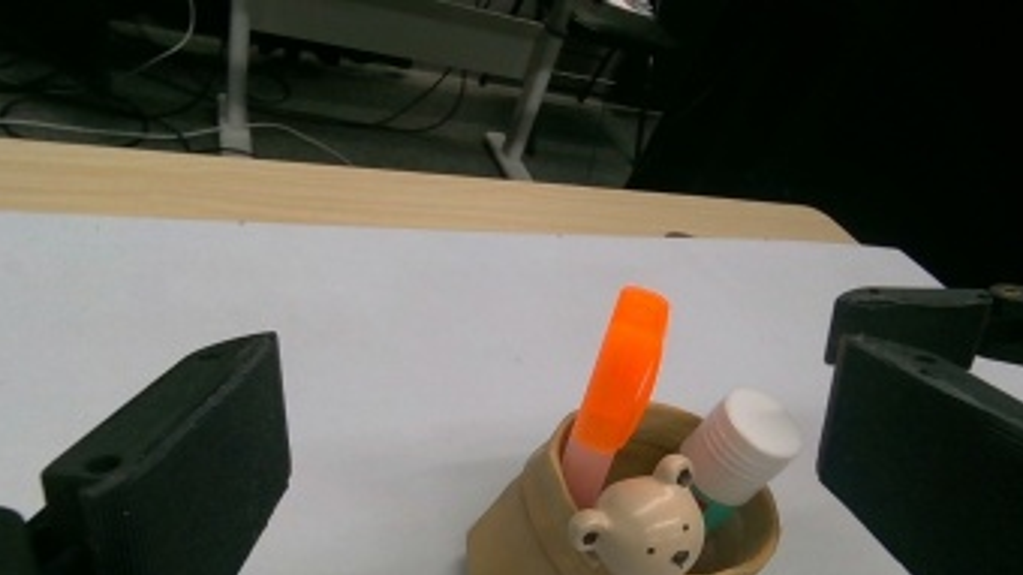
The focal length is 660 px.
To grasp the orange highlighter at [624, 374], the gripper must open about 0.015 m.
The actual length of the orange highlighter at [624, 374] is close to 0.063 m.
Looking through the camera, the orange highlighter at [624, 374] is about 0.162 m away.
